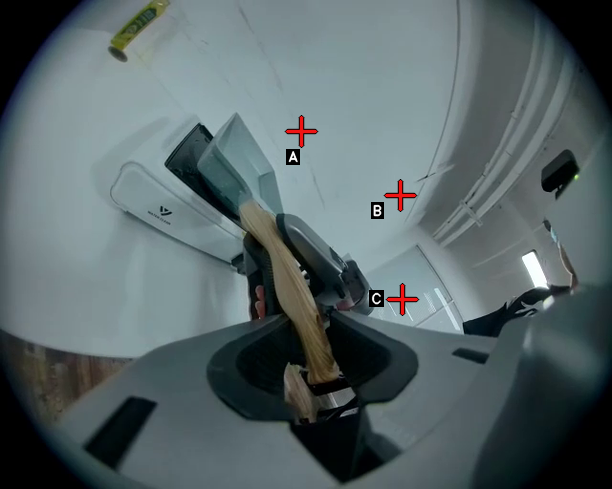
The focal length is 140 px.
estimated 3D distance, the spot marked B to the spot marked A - 114.0 centimetres
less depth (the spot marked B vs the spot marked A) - the spot marked A
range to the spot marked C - 189.6 centimetres
